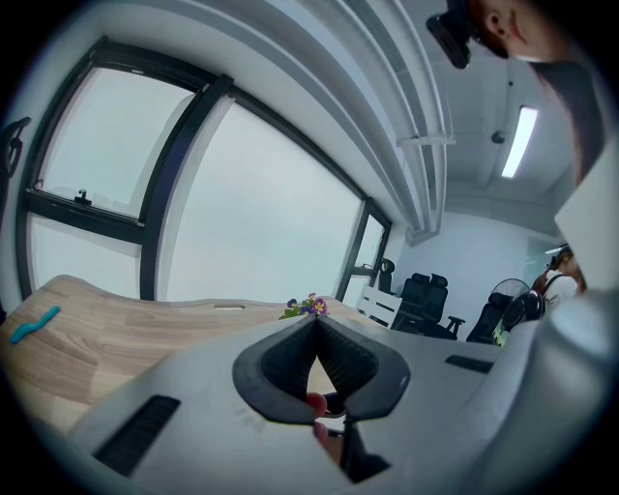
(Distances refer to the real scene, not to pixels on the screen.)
1. What's the as-the-crow-flies distance from the point at x=306, y=179 to the point at x=233, y=311? Reply in plain English.
They're about 100.1 centimetres apart.
2. The point at x=442, y=305 is it farther from camera than the point at x=233, y=311? Return a boolean.
True
3. Can you tell how far the point at x=423, y=248 is from the camera? Reply in plain English.
That's 254.7 centimetres.
